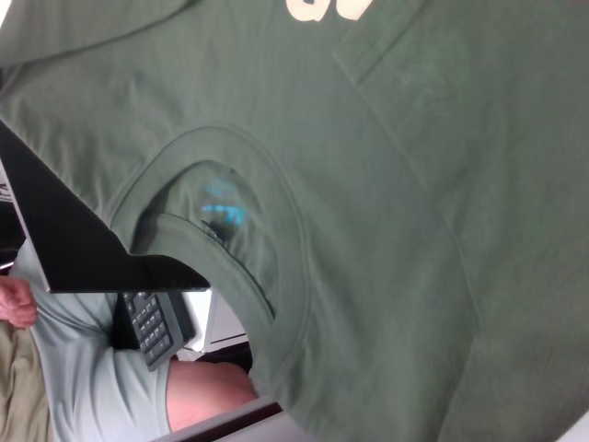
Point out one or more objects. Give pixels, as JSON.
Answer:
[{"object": "round ribbed collar", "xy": [277, 239]}]

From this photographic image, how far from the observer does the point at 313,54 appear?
272 mm

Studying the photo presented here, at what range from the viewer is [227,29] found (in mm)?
319

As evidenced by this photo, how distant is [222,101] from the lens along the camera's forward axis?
1.083 feet

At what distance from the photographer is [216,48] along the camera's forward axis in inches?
12.88

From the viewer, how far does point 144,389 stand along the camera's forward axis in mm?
876

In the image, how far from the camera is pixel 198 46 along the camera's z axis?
338mm

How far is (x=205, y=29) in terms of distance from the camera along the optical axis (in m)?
0.332
